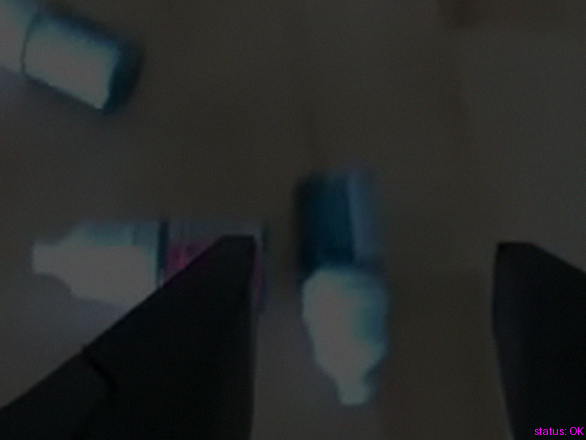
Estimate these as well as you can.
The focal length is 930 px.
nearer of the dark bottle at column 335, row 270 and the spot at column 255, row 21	the dark bottle at column 335, row 270
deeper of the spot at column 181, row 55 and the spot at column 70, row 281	the spot at column 181, row 55
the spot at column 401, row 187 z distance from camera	230 mm
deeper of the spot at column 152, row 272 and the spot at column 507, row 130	the spot at column 507, row 130
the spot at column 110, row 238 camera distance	193 mm
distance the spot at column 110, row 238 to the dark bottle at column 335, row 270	47 mm
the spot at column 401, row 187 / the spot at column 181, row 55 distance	65 mm
